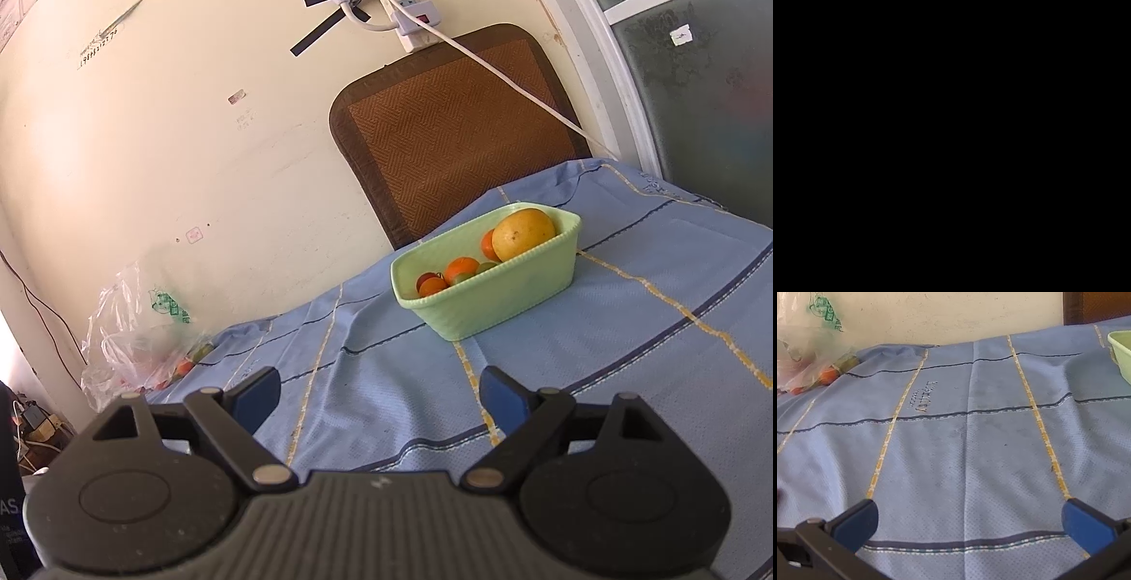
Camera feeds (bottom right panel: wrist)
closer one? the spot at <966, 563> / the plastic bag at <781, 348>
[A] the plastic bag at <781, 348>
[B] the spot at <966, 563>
[B] the spot at <966, 563>
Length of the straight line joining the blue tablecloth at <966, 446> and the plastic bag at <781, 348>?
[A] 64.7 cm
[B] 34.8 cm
[B] 34.8 cm
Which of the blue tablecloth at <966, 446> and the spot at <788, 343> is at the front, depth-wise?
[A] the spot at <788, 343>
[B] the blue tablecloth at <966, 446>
[B] the blue tablecloth at <966, 446>
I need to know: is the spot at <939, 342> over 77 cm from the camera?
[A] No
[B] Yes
[A] No
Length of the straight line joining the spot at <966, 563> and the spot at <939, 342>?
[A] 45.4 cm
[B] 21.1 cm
[A] 45.4 cm
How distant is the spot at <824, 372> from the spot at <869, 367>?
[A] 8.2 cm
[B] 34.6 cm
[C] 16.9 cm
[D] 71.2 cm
[A] 8.2 cm
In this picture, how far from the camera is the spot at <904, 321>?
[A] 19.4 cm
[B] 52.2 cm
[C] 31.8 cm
[B] 52.2 cm
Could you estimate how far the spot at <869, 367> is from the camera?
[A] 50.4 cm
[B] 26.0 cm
[A] 50.4 cm
